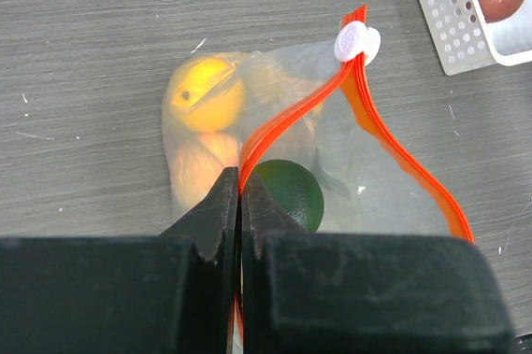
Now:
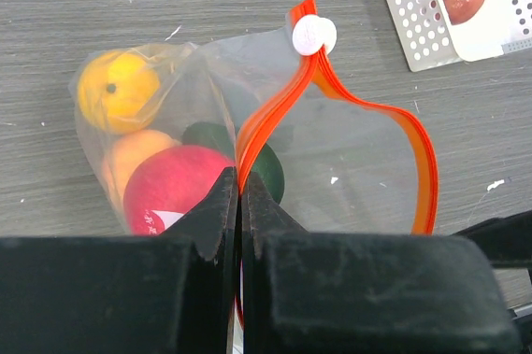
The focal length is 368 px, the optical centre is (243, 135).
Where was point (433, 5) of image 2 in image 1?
[468, 6]
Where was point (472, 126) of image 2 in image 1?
[515, 131]
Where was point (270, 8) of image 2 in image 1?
[295, 16]
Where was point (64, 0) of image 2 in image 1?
[95, 19]
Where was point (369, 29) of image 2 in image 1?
[400, 32]
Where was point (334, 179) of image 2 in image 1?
[361, 189]
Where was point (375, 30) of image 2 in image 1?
[406, 33]
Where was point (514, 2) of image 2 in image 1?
out of view
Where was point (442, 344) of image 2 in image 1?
on the gripper
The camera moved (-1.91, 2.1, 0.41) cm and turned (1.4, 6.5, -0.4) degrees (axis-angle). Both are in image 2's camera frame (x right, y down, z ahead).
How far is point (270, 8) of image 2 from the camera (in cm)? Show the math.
In image 1: (295, 16)
Lens distortion: small
With the camera's turn undone = (295, 16) rotated by (-1.4, -6.5, 0.4) degrees = (253, 27)
Shift in y = 27 − 8 = 19 px
Pixels from centre = 27 − 135 = -108 px
Depth = (focal length × move down − pixels from centre × move ahead) / shift = (368 × 2.1 − (-108) × 0.41) / 19 = (772.8 − (-44.28)) / 19 = 817.08 / 19 = 43.0 cm
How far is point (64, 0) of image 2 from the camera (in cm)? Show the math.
In image 1: (95, 19)
Lens distortion: small
With the camera's turn undone = (95, 19) rotated by (-1.4, -6.5, 0.4) degrees = (46, 22)
Shift in y = 22 − 0 = 22 px
Pixels from centre = 22 − 135 = -113 px
Depth = (focal length × move down − pixels from centre × move ahead) / shift = (368 × 2.1 − (-113) × 0.41) / 22 = (772.8 − (-46.33)) / 22 = 819.13 / 22 = 37.2 cm
